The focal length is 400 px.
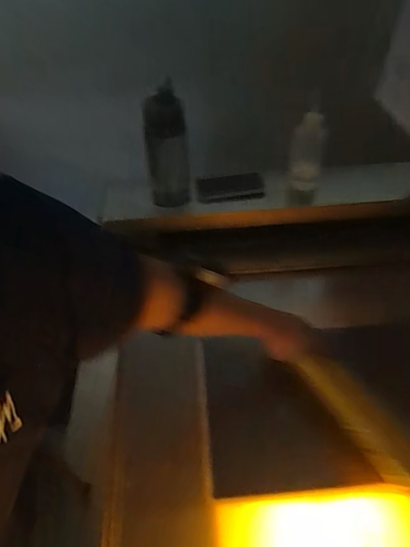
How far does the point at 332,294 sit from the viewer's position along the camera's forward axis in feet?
3.279

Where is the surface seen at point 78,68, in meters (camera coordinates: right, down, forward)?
(-0.277, -0.449, 0.882)

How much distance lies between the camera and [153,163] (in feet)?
2.897

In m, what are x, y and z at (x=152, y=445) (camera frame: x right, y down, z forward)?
(-0.108, 0.353, 0.824)

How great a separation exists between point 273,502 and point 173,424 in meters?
0.242

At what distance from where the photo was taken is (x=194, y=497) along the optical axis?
0.774 m

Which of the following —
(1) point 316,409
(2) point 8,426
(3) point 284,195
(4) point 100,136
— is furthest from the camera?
(3) point 284,195

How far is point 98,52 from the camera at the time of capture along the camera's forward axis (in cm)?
87.8

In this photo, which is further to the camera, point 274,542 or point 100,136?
point 100,136

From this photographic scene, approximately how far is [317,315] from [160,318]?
0.629m

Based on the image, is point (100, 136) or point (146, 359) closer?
point (146, 359)

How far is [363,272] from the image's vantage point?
3.100 feet

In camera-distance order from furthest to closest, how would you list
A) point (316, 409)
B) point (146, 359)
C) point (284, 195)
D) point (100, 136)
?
point (284, 195), point (100, 136), point (146, 359), point (316, 409)

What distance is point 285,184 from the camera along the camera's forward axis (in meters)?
1.009

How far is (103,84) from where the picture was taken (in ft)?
2.838

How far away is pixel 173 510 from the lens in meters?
0.774

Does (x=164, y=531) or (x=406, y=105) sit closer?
(x=164, y=531)

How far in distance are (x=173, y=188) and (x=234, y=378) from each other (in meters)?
0.430

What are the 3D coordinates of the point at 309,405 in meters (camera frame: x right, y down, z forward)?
(0.185, 0.234, 0.711)

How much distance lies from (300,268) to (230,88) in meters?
0.453

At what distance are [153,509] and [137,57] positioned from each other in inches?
36.00

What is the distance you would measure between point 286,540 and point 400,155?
0.895 metres

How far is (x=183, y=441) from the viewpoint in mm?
811
